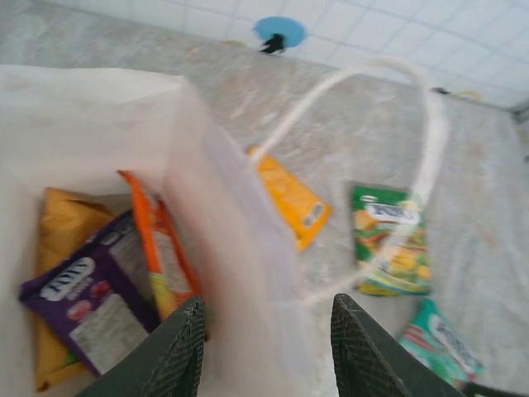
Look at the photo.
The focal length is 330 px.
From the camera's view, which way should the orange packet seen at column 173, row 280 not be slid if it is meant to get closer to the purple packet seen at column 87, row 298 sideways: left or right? right
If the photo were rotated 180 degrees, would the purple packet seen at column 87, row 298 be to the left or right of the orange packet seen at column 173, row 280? right
